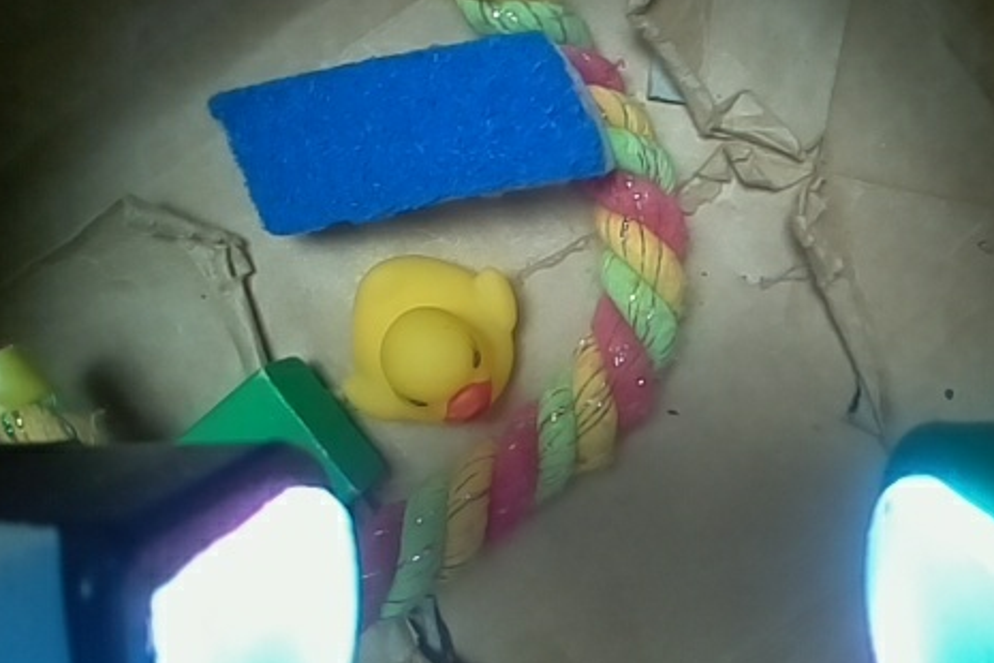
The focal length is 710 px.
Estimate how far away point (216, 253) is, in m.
0.15
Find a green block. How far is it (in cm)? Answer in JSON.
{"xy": [283, 403], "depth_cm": 12.7}
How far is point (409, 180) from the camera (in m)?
0.12
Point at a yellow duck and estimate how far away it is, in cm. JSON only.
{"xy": [430, 321], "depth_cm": 12.6}
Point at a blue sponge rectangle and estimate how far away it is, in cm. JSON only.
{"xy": [375, 140], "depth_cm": 12.4}
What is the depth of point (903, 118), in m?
0.15
